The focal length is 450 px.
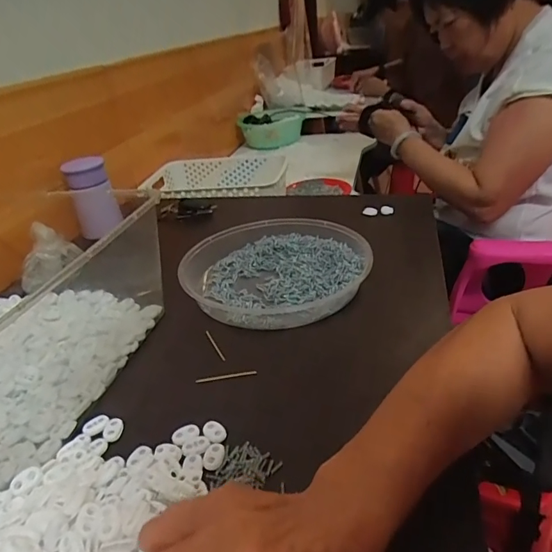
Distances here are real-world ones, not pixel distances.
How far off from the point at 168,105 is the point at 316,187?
0.738 m

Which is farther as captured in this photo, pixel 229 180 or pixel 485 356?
pixel 229 180

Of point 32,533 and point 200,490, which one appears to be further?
point 200,490

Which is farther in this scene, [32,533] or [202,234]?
[202,234]

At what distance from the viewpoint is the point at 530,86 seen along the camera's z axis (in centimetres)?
80.4

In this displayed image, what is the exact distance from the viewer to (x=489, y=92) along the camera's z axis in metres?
0.879

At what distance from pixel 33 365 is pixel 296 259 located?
1.076 ft

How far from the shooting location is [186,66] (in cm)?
143.2

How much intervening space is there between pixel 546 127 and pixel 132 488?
0.848 metres

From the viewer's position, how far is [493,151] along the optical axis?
0.867 metres

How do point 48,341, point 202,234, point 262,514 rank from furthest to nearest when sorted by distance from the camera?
point 202,234, point 48,341, point 262,514

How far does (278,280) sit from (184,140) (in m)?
1.289

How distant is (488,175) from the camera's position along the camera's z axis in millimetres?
877

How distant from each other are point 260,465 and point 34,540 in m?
0.152

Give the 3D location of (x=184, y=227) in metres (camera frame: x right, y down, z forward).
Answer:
(-0.164, -0.087, 0.806)

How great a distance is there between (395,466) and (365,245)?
35.5 cm

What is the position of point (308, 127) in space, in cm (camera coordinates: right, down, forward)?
(12.6, -57.1, 172.4)

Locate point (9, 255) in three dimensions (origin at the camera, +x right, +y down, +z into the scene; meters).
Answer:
(-0.385, -0.030, 0.650)

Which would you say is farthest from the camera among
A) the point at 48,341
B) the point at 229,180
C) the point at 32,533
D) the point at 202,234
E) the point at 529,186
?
the point at 229,180

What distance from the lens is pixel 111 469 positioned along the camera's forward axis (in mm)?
341

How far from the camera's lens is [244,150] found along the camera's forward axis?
166.6 cm

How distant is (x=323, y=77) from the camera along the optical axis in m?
2.186

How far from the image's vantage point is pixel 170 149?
175.5 centimetres
